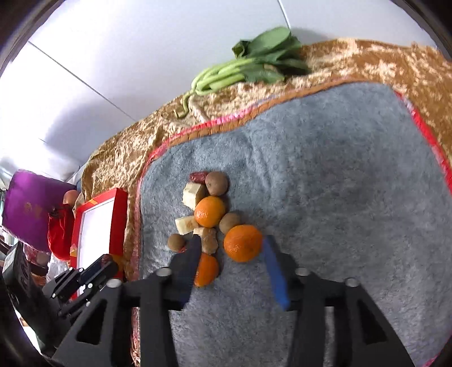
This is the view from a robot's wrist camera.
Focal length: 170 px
**Question:** Is the small round brown fruit at column 215, row 180 narrow enough for a parallel gripper with a 0.011m stroke? (Y/N)
**Answer:** N

**Question:** Is a gripper opening of 0.02m wide enough to fit around the orange at column 242, row 244? (Y/N)
**Answer:** N

**Question:** what move in the camera's directions, left/right, up/down and forward/back, gets the small round brown fruit at column 215, row 180 to where the orange at column 242, row 244 is?
**Answer:** Right: 0.025m, down: 0.055m and back: 0.039m

